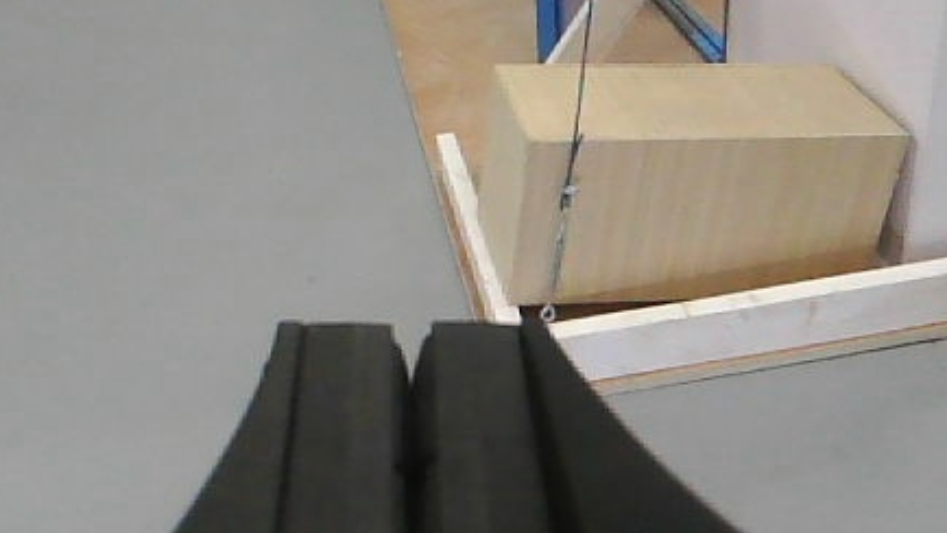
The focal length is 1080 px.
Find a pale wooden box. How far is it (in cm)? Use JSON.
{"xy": [729, 178], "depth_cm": 134.2}
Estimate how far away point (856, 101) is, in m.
1.415
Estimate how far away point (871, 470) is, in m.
1.219
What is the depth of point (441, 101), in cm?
208.1
